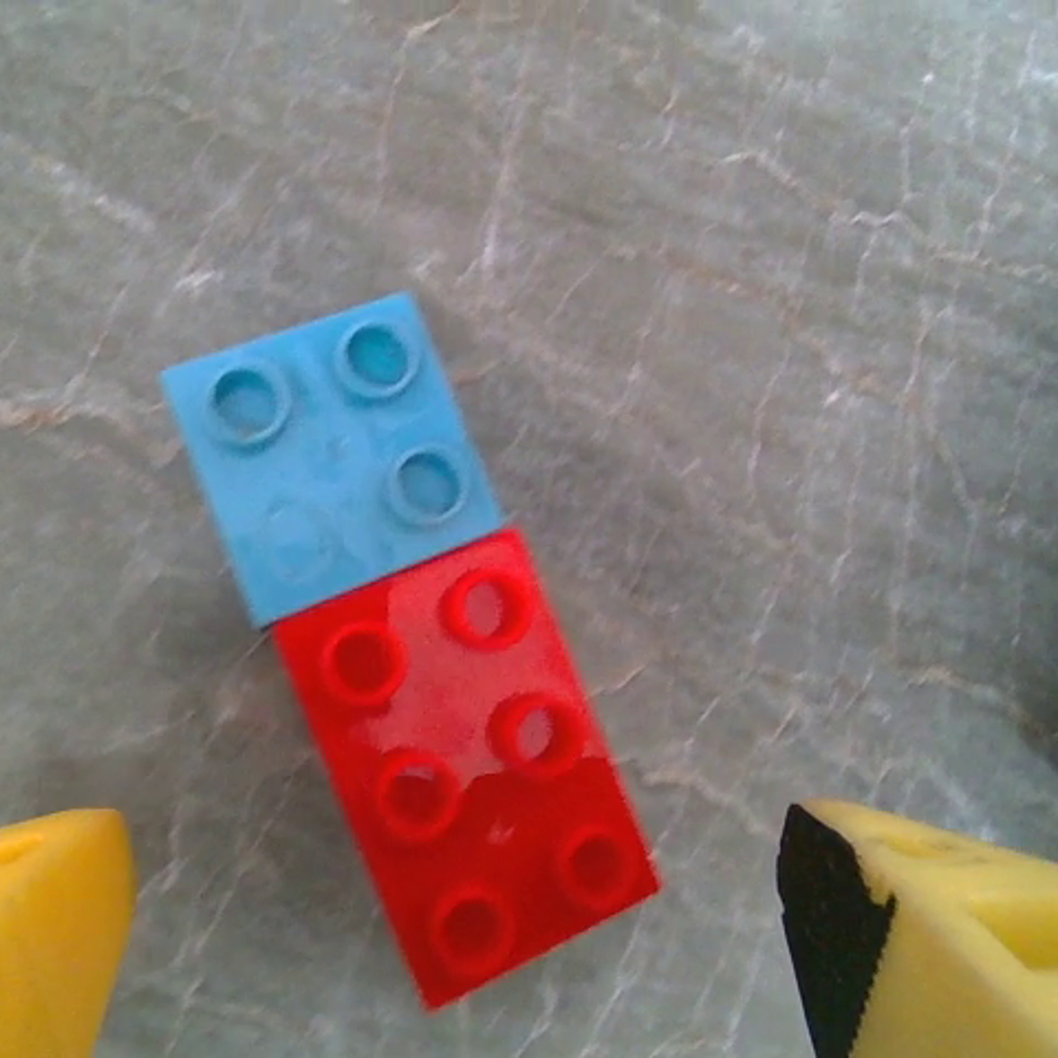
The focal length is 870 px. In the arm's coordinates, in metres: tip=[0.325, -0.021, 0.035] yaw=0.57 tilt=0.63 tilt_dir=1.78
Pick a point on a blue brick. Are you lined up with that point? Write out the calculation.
Blue brick: at (329, 452)
Where the gripper would land, going straight down: (439, 842)
Error right in the image ≈ -0.013 m
Error up in the image ≈ 0.044 m
Image right, in the arm's axes = (cos(yaw), sin(yaw)) = (cos(0.57), sin(0.57)) = (0.842, 0.540)
Image up, in the arm's axes = (-sin(yaw), cos(yaw)) = (-0.540, 0.842)
Move = error right × image right + error up × image up = -0.013 × (0.842, 0.540) + 0.044 × (-0.540, 0.842) = (-0.035, 0.030) m
Target = tip + move = (0.325, -0.021) + (-0.035, 0.030) = (0.290, 0.009) m
Length of the move = √((-0.035)² + 0.030²) = 0.046 m
Lined up (within 0.02 m)? 0.046 ≥ 0.02, so no
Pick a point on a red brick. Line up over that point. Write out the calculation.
Red brick: at (483, 761)
Where the gripper would land, going straight down: (439, 842)
Error right in the image ≈ 0.005 m
Error up in the image ≈ 0.009 m
Image right, in the arm's axes = (cos(yaw), sin(yaw)) = (cos(0.57), sin(0.57)) = (0.842, 0.540)
Image up, in the arm's axes = (-sin(yaw), cos(yaw)) = (-0.540, 0.842)
Move = error right × image right + error up × image up = 0.005 × (0.842, 0.540) + 0.009 × (-0.540, 0.842) = (-0.001, 0.010) m
Target = tip + move = (0.325, -0.021) + (-0.001, 0.010) = (0.324, -0.011) m
Length of the move = √((-0.001)² + 0.010²) = 0.010 m
Lined up already (within 0.02 m)? 0.010 < 0.02, so yes
